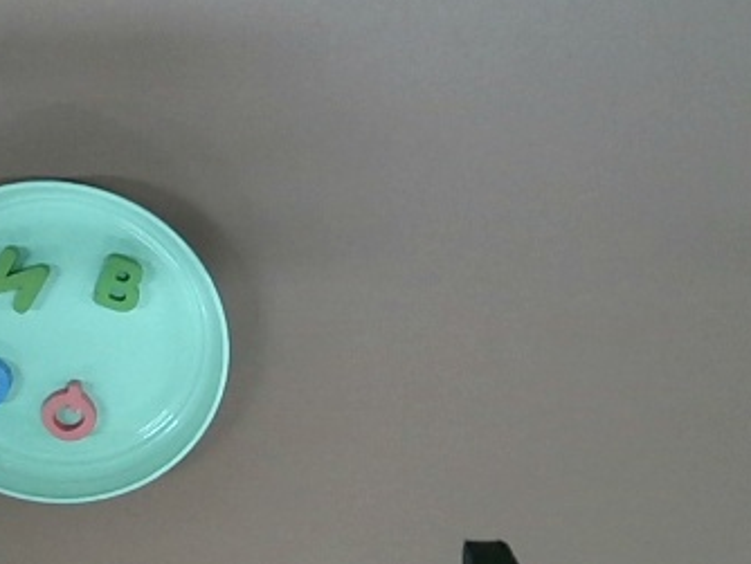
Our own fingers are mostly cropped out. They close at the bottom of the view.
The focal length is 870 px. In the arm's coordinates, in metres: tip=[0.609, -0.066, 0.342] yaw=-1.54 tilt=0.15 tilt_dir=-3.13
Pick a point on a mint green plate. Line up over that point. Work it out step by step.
Mint green plate: at (140, 340)
Going straight down, the gripper lands at: (239, 185)
Offset right in the picture ≈ -0.060 m
Offset up in the picture ≈ -0.092 m
Picture right, in the arm's axes = (cos(yaw), sin(yaw)) = (cos(-1.54), sin(-1.54)) = (0.031, -1.000)
Picture up, in the arm's axes = (-sin(yaw), cos(yaw)) = (1.000, 0.031)
Move = offset right * picture right + offset up * picture up = -0.060 * (0.031, -1.000) + (-0.092) * (1.000, 0.031) = (-0.094, 0.057) m
Target = tip + move = (0.609, -0.066) + (-0.094, 0.057) = (0.515, -0.009) m
Distance to move = sqrt((-0.094)^2 + 0.057^2) = 0.110 m
Lined up to begin with (within 0.02 m)? 0.110 >= 0.02, so no
